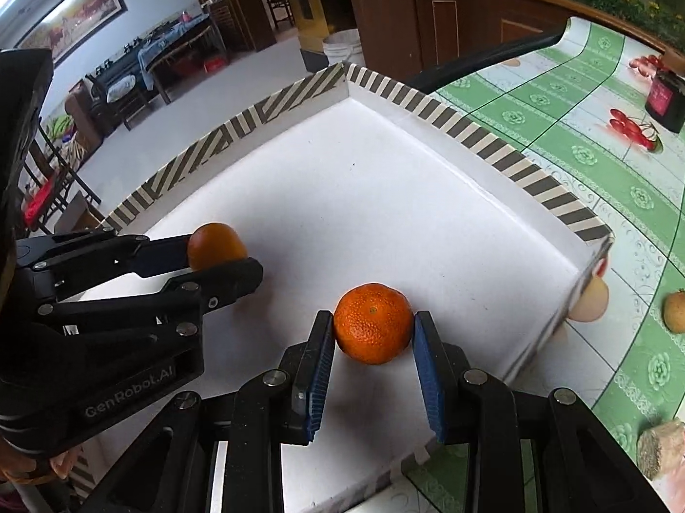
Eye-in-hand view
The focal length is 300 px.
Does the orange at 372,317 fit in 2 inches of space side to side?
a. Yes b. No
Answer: a
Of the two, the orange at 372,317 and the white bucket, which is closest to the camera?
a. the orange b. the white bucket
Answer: a
